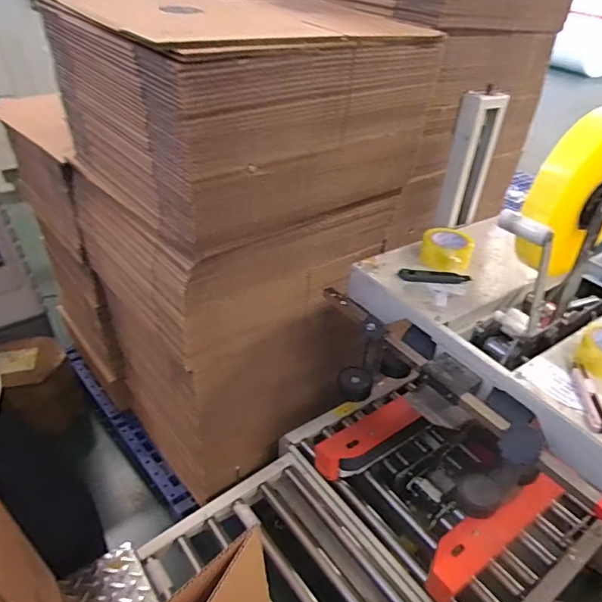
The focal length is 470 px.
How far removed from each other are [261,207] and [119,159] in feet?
1.093

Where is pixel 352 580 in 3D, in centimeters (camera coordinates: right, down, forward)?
(11.8, 64.4, 97.0)

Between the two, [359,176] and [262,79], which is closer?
[262,79]

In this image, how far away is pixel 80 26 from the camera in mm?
940

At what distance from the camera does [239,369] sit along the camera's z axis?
1144 mm

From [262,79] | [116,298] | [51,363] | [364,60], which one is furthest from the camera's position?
[51,363]

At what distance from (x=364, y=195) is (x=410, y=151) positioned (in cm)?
14.9

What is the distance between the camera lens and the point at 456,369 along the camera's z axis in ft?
2.675

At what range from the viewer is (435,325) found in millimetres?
883

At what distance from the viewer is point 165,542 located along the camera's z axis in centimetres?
95.0

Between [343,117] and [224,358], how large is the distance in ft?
1.839

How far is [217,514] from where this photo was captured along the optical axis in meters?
1.014

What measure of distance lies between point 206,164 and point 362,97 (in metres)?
0.352

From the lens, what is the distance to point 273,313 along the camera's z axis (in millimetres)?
1140

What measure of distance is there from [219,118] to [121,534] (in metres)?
1.266

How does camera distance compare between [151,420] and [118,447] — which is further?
[118,447]

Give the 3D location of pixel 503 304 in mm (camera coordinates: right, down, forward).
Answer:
(422, 11, 952)

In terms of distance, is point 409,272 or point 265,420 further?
point 265,420

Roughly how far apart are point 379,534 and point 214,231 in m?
0.731

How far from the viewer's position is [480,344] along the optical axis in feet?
3.110

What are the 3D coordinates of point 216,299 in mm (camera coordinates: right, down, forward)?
(-169, 6, 993)

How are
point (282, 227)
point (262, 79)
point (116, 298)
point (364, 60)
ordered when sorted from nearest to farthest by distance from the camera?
1. point (262, 79)
2. point (364, 60)
3. point (282, 227)
4. point (116, 298)

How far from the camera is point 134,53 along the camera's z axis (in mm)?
839
